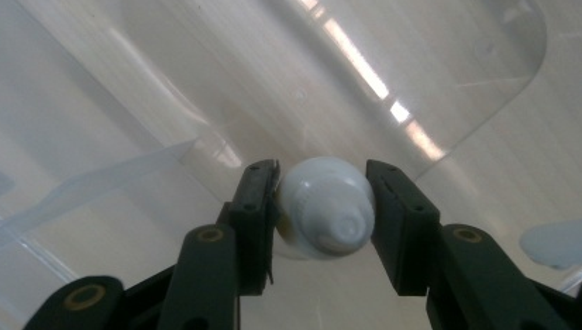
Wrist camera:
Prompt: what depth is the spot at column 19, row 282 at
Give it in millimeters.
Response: ~175 mm

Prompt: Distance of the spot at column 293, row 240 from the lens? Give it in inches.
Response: ~3.4 in

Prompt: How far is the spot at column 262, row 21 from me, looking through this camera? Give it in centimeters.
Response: ~14.3 cm

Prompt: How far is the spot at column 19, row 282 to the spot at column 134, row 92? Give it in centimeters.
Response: ~13.2 cm

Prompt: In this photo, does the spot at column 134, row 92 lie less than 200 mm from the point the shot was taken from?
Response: Yes

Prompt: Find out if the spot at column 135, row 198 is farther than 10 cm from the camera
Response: Yes

